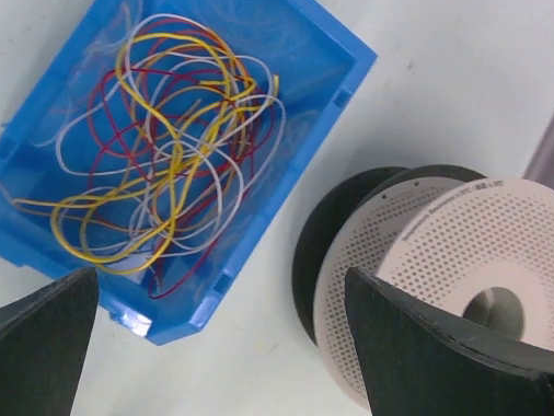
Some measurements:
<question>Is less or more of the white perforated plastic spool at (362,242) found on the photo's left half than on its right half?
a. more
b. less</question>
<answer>b. less</answer>
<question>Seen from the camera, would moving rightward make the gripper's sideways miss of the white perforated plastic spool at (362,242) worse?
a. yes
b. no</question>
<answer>b. no</answer>
